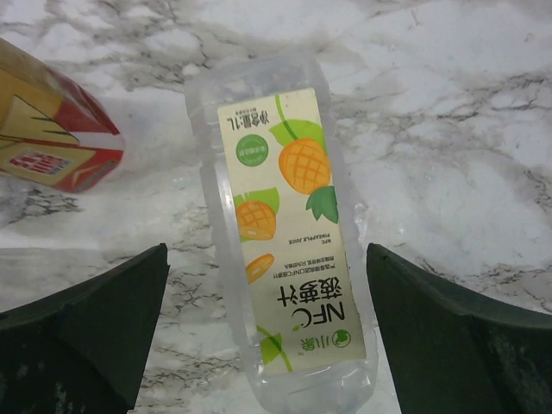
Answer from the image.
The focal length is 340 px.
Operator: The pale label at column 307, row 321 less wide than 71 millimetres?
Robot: yes
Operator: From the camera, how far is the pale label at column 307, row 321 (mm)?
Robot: approx. 163 millimetres
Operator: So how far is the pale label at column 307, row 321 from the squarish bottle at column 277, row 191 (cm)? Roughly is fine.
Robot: approx. 6 centimetres
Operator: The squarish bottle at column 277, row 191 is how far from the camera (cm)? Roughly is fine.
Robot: approx. 16 centimetres
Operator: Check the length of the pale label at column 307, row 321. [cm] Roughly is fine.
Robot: approx. 14 centimetres
